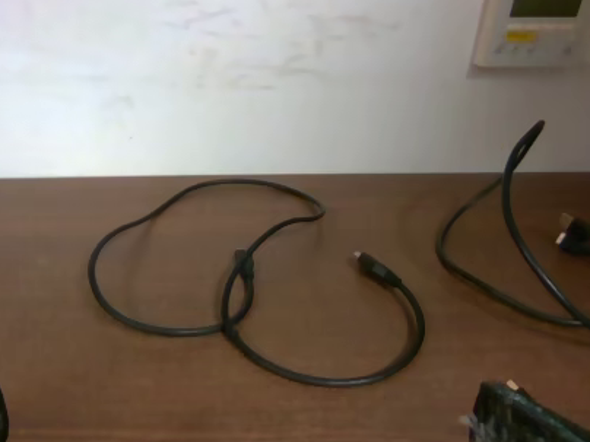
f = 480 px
forward TCP travel left to the small plug seen at [376, 270]: 29.8 cm.
left or right from the jaws to the small plug seen at [376, 270]: Right.
